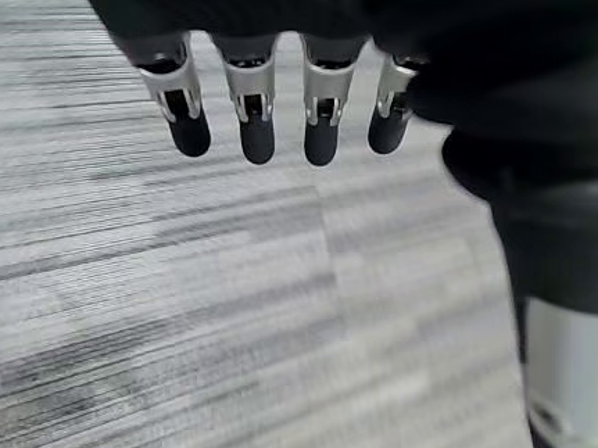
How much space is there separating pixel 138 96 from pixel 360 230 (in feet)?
1.316

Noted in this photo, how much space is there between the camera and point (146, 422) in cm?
59.0

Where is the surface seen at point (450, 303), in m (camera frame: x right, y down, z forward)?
(0.299, 0.157, 0.838)

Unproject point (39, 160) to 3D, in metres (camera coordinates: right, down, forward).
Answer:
(-0.325, -0.079, 0.570)

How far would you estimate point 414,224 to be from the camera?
81.1 cm

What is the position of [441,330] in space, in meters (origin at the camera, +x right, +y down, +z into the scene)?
(0.279, 0.209, 0.824)

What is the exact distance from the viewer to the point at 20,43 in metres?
0.576

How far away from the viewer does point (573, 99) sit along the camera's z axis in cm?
4.7

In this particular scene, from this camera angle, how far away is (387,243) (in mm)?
782

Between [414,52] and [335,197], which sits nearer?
[414,52]

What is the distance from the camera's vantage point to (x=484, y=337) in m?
0.873

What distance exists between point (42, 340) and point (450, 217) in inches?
27.84

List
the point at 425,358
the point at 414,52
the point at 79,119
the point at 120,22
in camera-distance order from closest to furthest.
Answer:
the point at 414,52
the point at 120,22
the point at 79,119
the point at 425,358

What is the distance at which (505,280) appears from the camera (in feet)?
2.990

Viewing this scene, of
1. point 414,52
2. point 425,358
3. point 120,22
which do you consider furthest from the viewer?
point 425,358

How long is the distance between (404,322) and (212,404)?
36.8 cm

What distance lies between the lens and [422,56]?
0.203 ft

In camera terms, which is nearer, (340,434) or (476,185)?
(476,185)

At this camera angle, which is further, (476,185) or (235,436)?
(235,436)

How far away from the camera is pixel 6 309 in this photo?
21.15 inches

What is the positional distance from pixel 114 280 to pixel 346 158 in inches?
16.29

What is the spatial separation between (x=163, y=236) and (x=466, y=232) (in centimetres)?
58.6

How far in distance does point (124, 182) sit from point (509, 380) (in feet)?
2.779
